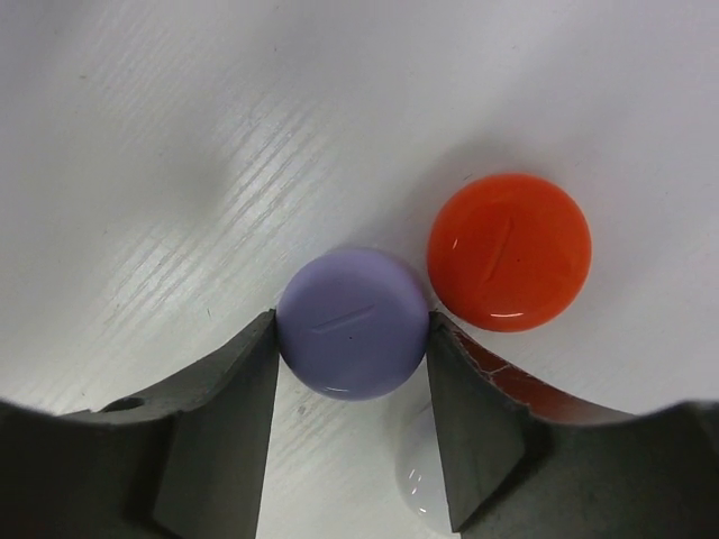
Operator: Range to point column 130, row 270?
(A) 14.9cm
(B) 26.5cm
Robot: (A) 14.9cm
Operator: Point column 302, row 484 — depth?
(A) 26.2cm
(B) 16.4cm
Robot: (B) 16.4cm
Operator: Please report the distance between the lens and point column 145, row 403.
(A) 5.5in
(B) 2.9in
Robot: (B) 2.9in
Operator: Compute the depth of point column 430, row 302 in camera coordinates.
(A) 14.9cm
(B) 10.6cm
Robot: (A) 14.9cm
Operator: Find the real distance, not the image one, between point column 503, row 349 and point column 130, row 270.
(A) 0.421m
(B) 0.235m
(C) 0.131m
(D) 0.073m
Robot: (C) 0.131m
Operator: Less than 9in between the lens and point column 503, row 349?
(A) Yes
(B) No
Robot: (A) Yes
